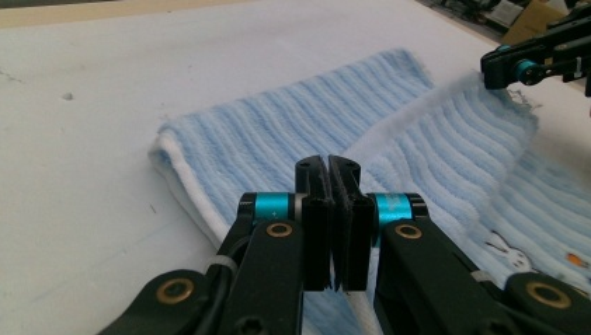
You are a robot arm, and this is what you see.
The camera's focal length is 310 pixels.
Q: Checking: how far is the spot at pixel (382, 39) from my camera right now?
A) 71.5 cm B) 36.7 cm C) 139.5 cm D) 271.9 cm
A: B
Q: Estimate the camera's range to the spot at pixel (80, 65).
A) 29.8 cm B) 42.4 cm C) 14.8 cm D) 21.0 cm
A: D
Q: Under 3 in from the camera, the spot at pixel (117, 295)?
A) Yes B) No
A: B
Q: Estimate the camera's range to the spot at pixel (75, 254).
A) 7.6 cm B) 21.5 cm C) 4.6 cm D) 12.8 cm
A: D
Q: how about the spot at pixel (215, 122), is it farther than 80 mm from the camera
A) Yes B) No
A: A
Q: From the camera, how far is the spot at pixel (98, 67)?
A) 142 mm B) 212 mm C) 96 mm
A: B
